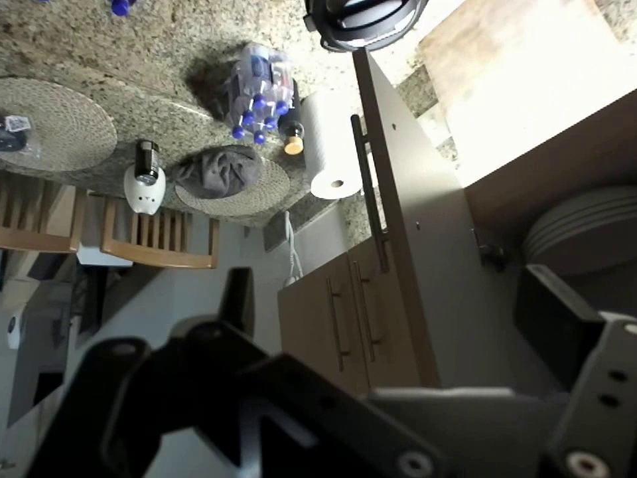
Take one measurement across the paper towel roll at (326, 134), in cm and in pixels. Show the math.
True span ≈ 32.0 cm
Edge pixels: (320, 91), (337, 199)
Span in pixels = √((337 - 320)² + (199 - 91)²) = 109 px
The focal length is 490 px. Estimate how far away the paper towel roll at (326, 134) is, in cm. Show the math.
Depth = focal length × true span / span in pixels = 490 × 32.0 / 109 = 143.9 cm
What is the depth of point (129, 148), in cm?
140.4
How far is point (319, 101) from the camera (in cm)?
142.7
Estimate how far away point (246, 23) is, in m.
1.190
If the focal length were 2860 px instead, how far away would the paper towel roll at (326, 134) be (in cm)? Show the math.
Depth = focal length × true span / span in pixels = 2860 × 32.0 / 109 = 839.6 cm
